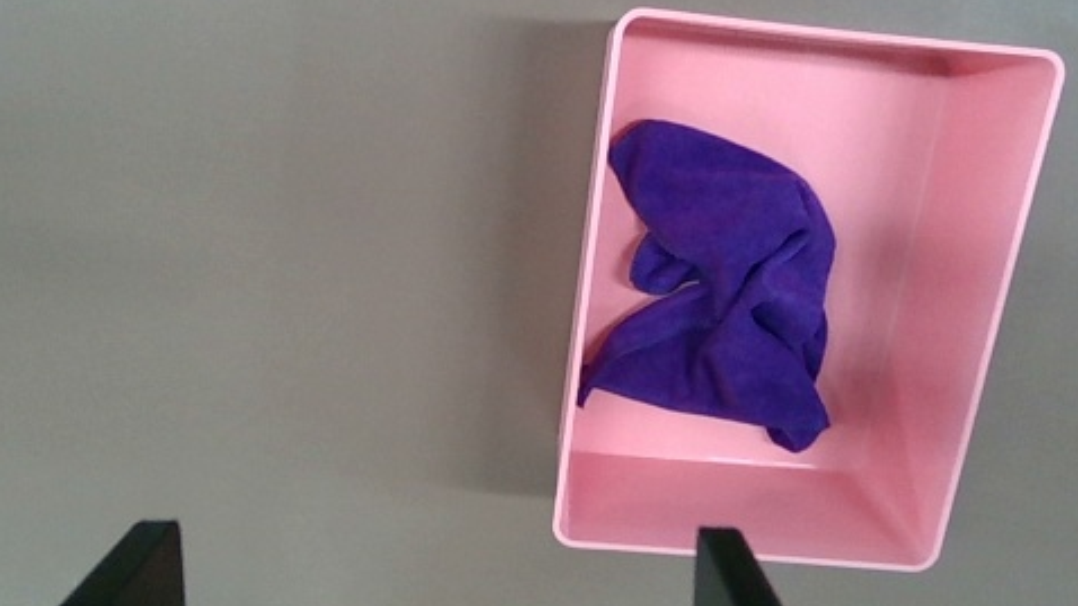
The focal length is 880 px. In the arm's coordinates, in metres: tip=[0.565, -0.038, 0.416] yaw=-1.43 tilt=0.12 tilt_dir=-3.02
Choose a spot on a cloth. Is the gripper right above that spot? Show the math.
Cloth: at (738, 246)
Spot straight below the gripper: (484, 168)
Offset right in the image ≈ 0.156 m
Offset up in the image ≈ -0.041 m
Image right, in the arm's axes = (cos(yaw), sin(yaw)) = (cos(-1.43), sin(-1.43)) = (0.140, -0.990)
Image up, in the arm's axes = (-sin(yaw), cos(yaw)) = (0.990, 0.140)
Move = offset right * image right + offset up * image up = 0.156 * (0.140, -0.990) + (-0.041) * (0.990, 0.140) = (-0.019, -0.160) m
Goal = tip + move = (0.565, -0.038) + (-0.019, -0.160) = (0.546, -0.198) m
Length of the move = sqrt((-0.019)^2 + (-0.160)^2) = 0.161 m
Lined up (within 0.02 m)? 0.161 >= 0.02, so no
